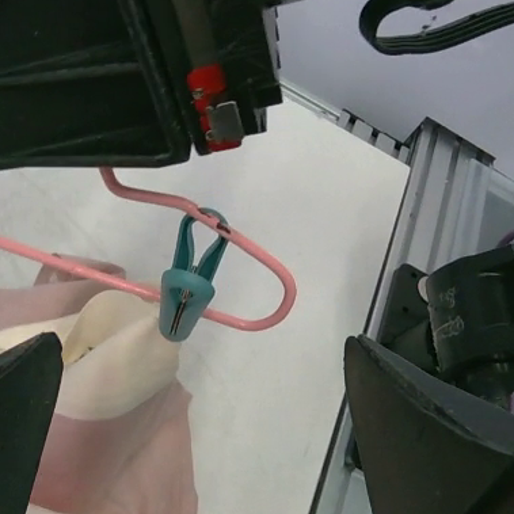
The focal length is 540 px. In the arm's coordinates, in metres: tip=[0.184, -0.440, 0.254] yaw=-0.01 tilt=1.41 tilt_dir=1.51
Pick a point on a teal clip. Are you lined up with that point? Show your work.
Teal clip: at (187, 284)
Going straight down, the gripper lands at: (110, 479)
Offset right in the image ~ -0.001 m
Offset up in the image ~ 0.028 m
Image right, in the arm's axes = (cos(yaw), sin(yaw)) = (cos(-0.01), sin(-0.01)) = (1.000, -0.010)
Image up, in the arm's axes = (-sin(yaw), cos(yaw)) = (0.010, 1.000)
Move = offset right * image right + offset up * image up = -0.001 * (1.000, -0.010) + 0.028 * (0.010, 1.000) = (-0.001, 0.028) m
Target = tip + move = (0.184, -0.440) + (-0.001, 0.028) = (0.183, -0.412) m
Distance to move = sqrt((-0.001)**2 + 0.028**2) = 0.028 m
Lined up (within 0.02 m)? 0.028 >= 0.02, so no
